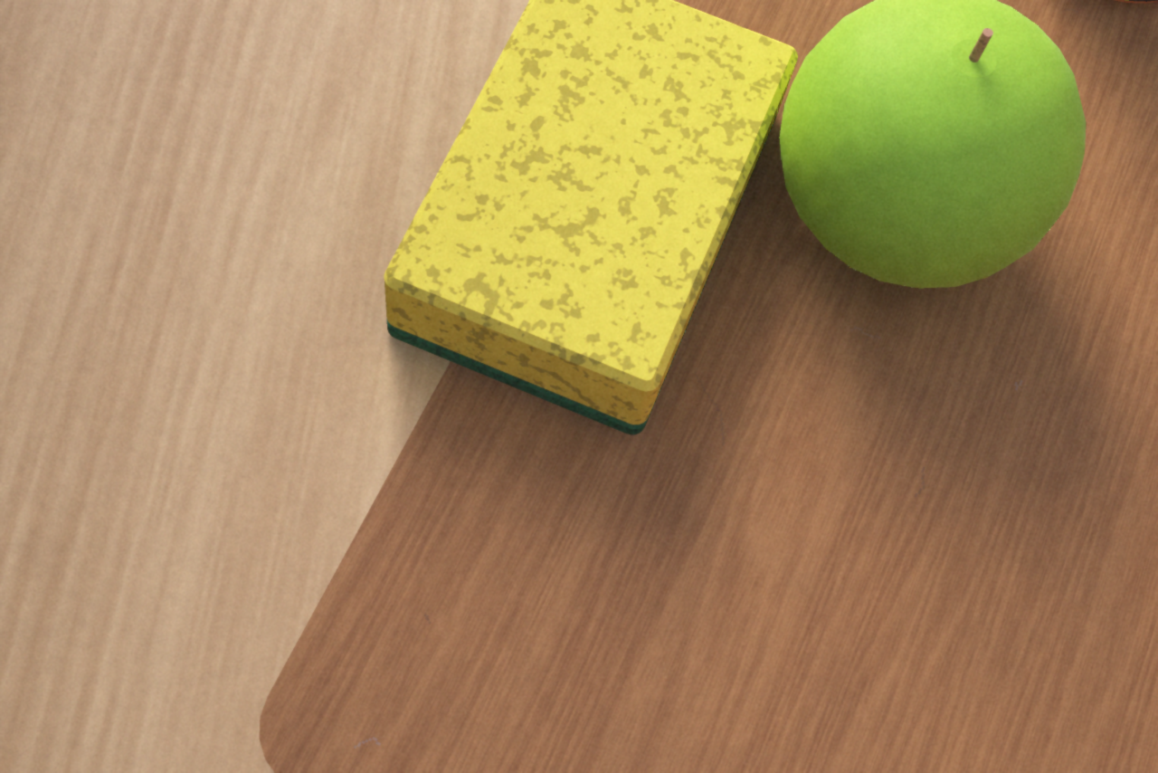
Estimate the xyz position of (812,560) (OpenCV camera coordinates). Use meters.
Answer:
(0.060, 0.044, 0.387)

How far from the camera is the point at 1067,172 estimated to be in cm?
37.6

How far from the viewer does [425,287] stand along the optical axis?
37.3 cm

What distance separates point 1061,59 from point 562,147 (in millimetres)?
127

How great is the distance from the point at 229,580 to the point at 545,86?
151 mm

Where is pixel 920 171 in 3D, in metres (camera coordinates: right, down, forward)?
(0.082, -0.051, 0.364)

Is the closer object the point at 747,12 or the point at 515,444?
the point at 515,444

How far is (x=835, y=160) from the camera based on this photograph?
0.374 metres

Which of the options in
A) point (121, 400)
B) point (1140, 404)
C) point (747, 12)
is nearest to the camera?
point (121, 400)

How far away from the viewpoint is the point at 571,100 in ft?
1.309

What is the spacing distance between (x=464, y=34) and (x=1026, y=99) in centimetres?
16.4

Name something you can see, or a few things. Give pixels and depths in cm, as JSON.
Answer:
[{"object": "sponge", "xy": [588, 201], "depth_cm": 38.7}]

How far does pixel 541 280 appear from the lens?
37.7 cm

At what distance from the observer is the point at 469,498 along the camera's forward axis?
38.5cm

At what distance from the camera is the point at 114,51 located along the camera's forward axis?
1.411ft

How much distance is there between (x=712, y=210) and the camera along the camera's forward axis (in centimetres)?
38.9

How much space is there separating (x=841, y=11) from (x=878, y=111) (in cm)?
10.4

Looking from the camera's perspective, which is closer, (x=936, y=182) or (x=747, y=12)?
(x=936, y=182)
